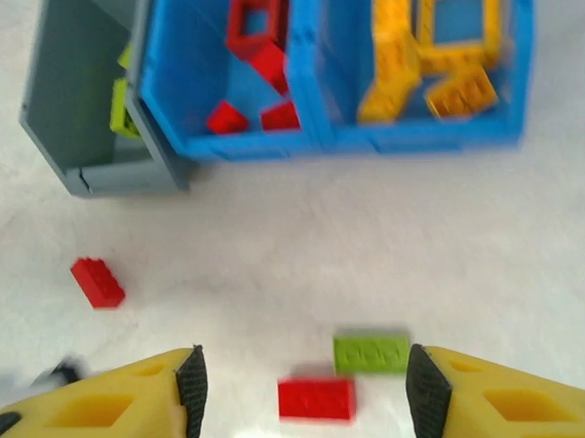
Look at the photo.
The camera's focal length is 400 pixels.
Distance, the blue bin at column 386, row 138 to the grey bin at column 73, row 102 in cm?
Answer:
around 35.5 centimetres
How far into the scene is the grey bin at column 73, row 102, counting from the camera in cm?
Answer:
around 45.3 centimetres
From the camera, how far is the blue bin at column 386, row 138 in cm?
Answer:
around 31.8 centimetres
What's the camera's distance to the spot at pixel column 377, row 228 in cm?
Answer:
around 36.4 centimetres
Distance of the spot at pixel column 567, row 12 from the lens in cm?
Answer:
around 33.3 centimetres
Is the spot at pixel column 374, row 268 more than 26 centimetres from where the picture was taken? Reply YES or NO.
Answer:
YES
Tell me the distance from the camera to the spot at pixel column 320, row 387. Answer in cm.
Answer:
around 33.8 centimetres
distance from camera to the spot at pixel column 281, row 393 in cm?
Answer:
around 34.8 centimetres
